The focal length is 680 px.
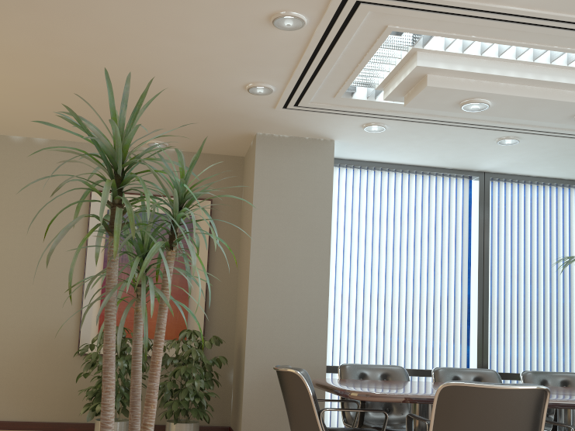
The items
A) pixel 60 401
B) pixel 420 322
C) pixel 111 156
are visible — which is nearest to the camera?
pixel 111 156

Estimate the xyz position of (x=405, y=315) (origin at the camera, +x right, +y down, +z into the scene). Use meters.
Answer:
(1.31, 1.12, 7.59)

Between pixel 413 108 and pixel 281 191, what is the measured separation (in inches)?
71.6

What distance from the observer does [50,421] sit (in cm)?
684

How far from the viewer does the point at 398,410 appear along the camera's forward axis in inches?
225

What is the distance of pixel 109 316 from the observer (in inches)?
103

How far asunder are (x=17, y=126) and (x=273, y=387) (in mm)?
3651

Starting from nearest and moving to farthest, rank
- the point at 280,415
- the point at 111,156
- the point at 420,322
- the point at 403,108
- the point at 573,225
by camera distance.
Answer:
the point at 111,156 → the point at 403,108 → the point at 280,415 → the point at 420,322 → the point at 573,225

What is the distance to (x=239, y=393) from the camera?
6612 mm

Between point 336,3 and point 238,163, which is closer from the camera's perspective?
point 336,3

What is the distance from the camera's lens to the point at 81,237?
23.6 feet

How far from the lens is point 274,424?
20.8ft

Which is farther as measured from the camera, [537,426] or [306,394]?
[306,394]

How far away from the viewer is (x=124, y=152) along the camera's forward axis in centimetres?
270

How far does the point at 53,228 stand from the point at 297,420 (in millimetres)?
3936

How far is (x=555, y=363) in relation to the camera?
25.5ft

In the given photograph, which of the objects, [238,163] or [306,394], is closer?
[306,394]

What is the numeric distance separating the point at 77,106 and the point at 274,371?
3.04m

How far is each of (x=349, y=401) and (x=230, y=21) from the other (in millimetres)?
2770

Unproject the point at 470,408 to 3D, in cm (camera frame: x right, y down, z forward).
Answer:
(100, 105, 368)

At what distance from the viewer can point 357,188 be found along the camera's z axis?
770 cm

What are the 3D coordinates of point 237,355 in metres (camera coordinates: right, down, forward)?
(-0.51, 1.44, 6.97)

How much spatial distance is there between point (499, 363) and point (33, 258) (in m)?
5.20
